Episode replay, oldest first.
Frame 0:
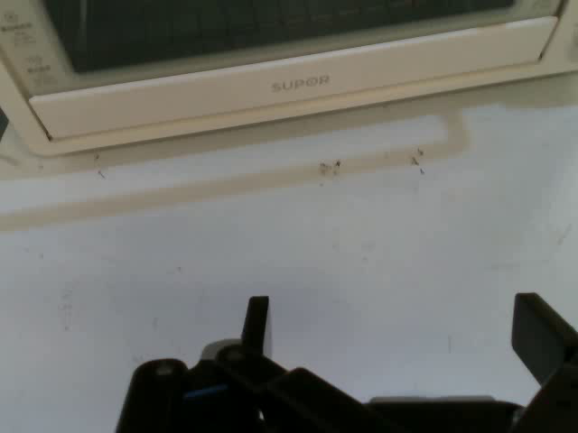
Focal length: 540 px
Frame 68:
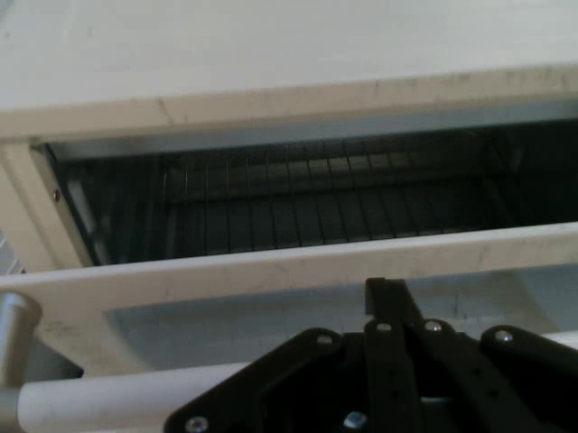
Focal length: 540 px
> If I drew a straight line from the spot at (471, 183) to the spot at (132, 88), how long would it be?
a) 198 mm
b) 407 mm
b
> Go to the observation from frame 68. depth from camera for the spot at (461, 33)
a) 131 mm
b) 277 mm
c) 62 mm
b
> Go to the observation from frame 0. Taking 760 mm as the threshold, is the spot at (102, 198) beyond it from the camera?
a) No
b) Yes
a
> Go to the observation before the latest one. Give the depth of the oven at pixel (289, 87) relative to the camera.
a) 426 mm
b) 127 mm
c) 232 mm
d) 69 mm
a
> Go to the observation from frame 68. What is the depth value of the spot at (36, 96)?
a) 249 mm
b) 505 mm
a
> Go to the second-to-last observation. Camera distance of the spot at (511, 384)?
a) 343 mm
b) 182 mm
a
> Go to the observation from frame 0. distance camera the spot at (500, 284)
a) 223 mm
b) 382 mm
b
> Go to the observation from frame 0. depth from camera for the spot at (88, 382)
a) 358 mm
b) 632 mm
a
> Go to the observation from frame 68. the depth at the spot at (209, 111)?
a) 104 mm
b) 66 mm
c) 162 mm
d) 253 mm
d
